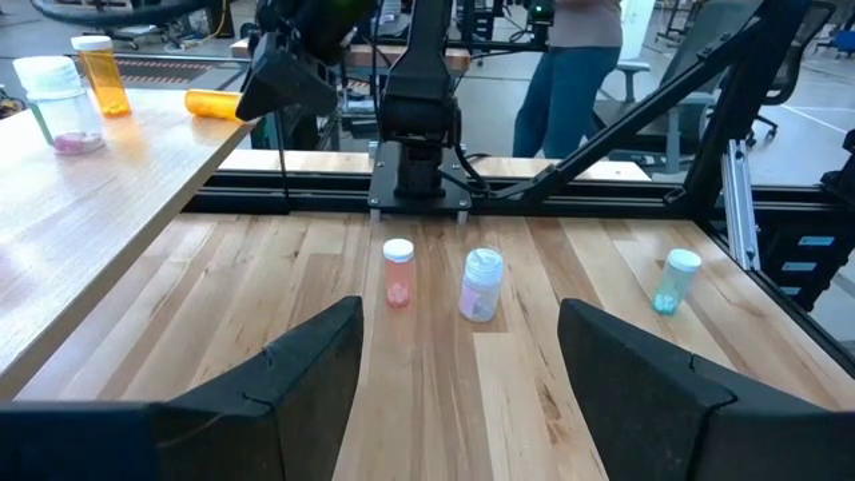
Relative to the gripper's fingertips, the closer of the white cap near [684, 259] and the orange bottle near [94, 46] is the white cap.
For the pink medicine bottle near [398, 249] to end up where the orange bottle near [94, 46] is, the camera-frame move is 24.4 centimeters left, 16.4 centimeters up and 3.0 centimeters back.
